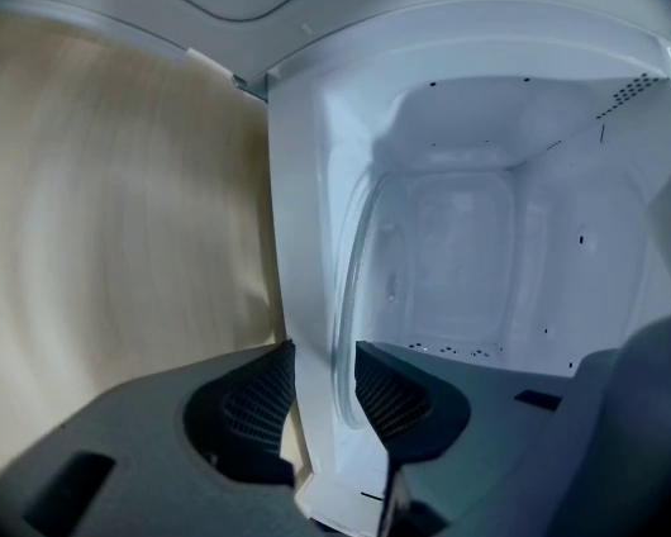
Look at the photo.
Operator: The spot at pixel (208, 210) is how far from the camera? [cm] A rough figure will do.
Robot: 8cm
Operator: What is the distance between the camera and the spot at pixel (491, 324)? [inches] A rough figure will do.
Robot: 10in
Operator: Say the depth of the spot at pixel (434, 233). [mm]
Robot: 274mm
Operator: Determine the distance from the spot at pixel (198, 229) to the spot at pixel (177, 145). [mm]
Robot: 40mm
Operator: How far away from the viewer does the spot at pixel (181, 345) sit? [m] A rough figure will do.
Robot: 0.07m
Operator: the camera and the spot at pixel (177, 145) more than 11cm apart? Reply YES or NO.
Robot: NO
